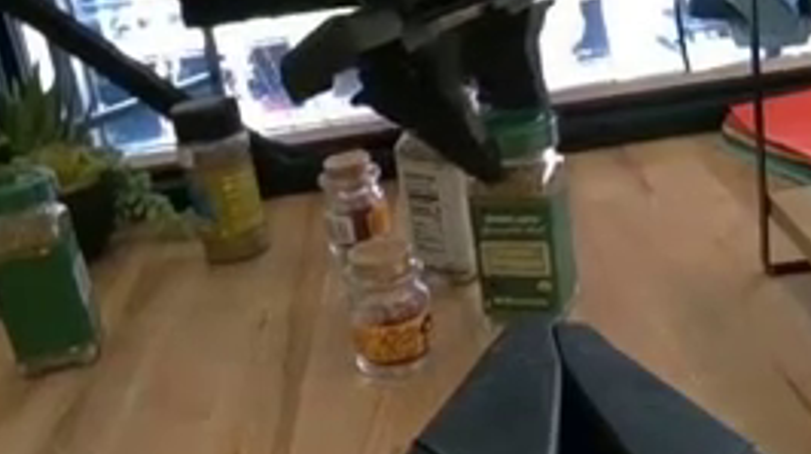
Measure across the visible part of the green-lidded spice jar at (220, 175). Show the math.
Real size ≈ 11.1 cm
Opposite edges: (203, 98), (240, 261)
Size in the image = √((240 − 203)² + (261 − 98)²) = 167 px
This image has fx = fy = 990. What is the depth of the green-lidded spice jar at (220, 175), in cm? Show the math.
Distance = focal length × real size / size in the image = 990 × 11.1 / 167 = 65.8 cm
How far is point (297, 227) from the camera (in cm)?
70.2
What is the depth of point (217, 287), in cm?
62.2
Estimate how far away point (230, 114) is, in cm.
65.7
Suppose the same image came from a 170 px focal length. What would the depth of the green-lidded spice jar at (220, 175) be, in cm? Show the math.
Distance = focal length × real size / size in the image = 170 × 11.1 / 167 = 11.3 cm
